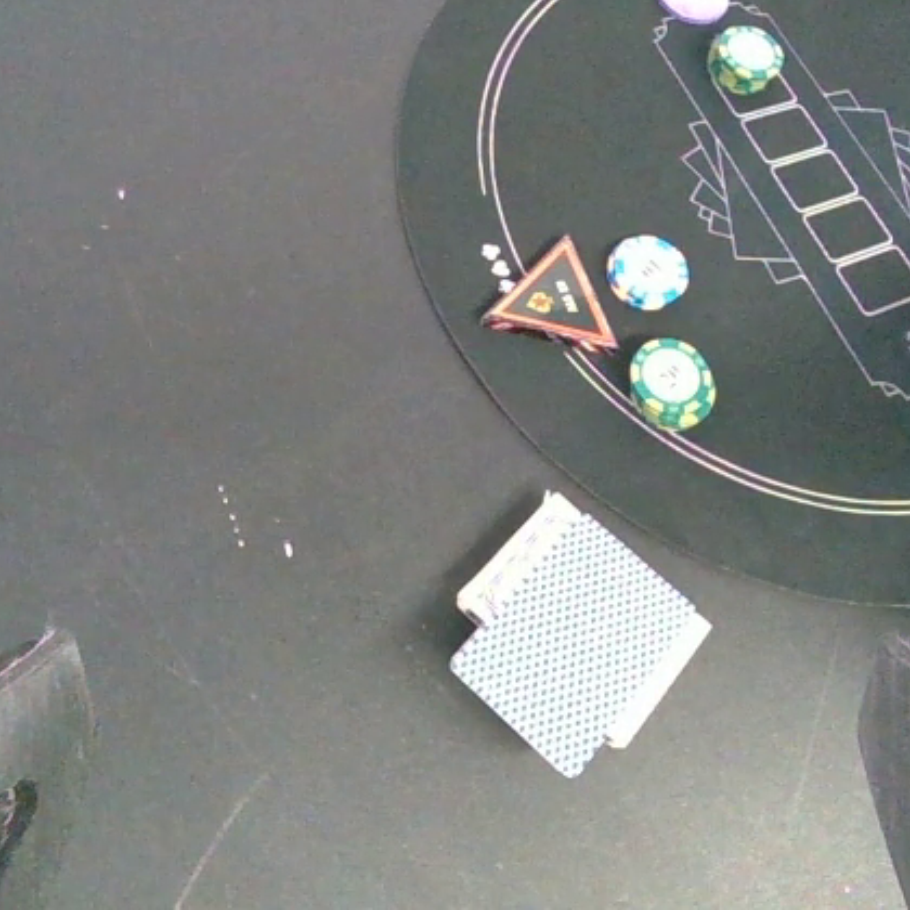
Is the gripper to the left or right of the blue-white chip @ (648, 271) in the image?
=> left
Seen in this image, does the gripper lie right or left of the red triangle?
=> left
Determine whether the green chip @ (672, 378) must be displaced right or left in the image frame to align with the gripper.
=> left
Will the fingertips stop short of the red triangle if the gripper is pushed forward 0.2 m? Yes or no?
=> yes
